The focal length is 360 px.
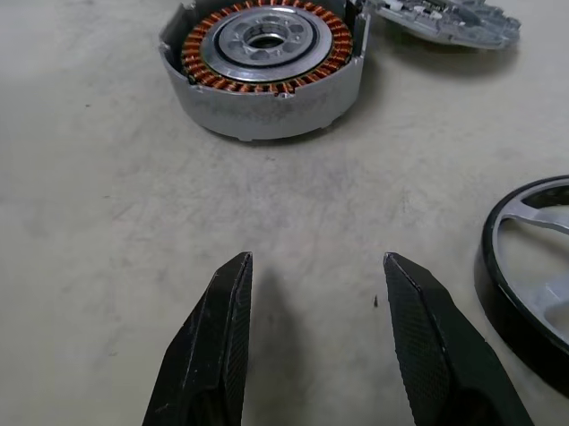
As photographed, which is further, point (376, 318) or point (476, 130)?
point (476, 130)

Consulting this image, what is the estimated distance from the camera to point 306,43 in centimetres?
14.8

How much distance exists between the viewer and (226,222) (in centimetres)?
12.7

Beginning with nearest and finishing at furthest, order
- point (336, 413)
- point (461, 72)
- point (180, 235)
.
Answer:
1. point (336, 413)
2. point (180, 235)
3. point (461, 72)

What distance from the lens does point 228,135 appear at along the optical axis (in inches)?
5.67

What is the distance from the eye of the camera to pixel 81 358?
0.103m

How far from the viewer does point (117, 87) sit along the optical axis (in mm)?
177

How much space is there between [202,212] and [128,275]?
33mm

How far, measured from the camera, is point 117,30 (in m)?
0.214

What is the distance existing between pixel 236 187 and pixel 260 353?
62mm

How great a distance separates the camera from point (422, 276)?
8.1 centimetres

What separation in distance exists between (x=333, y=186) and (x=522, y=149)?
0.076 m

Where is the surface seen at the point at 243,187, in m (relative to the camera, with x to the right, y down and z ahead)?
(-0.016, -0.010, 0.135)

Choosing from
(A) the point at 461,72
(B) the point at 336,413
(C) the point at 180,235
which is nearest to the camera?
(B) the point at 336,413

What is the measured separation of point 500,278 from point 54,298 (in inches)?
5.27

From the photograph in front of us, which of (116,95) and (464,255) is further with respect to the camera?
(116,95)

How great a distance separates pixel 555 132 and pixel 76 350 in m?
0.189

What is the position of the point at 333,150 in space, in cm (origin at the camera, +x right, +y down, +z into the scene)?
(2.0, -2.5, 14.3)

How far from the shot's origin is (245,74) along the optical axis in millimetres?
140

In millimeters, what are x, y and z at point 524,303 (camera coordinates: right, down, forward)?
(60, 23, 89)

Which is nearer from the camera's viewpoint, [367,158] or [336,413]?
[336,413]

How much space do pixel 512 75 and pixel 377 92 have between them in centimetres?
6.3

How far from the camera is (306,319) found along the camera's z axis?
0.106 metres
